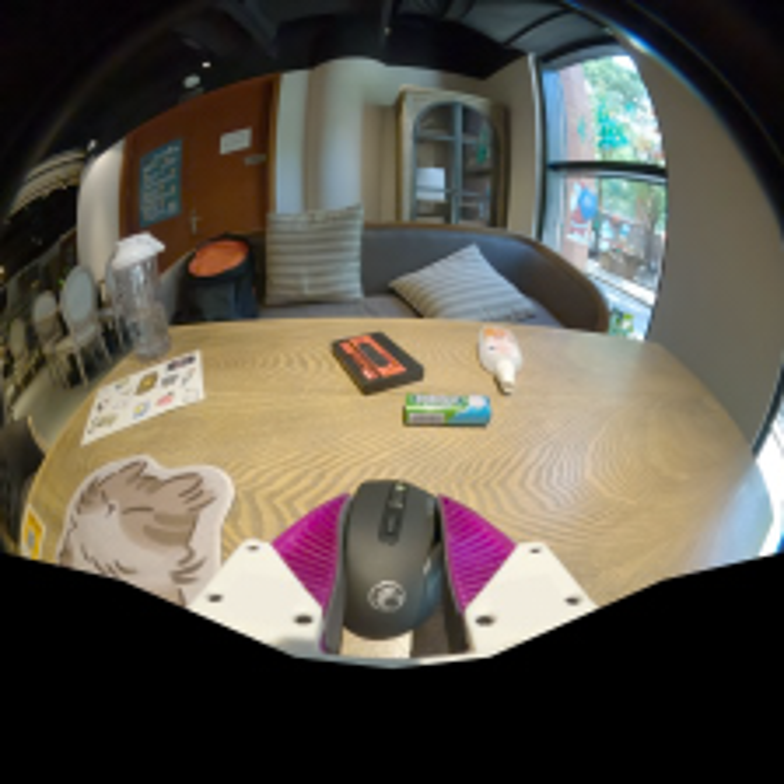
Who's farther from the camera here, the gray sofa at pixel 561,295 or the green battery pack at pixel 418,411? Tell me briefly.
the gray sofa
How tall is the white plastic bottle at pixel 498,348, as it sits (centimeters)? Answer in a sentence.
It stands 2.4 centimeters high.
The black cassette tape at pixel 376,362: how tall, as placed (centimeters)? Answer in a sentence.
I'd say 1.7 centimeters.
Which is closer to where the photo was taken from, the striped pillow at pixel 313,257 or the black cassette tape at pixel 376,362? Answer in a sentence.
I'd say the black cassette tape.
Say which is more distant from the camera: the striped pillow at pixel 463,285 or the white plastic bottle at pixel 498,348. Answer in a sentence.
The striped pillow is deeper.
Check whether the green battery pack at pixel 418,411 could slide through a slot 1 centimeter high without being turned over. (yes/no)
No.
